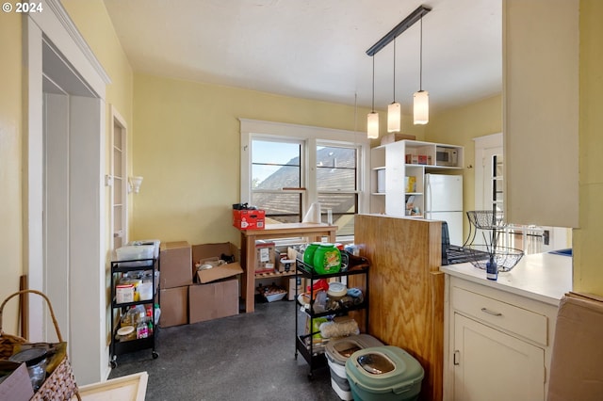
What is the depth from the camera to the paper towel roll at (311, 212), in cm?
347.5
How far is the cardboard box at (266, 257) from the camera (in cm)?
311.9
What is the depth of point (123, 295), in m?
2.037
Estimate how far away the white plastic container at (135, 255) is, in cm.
211.3
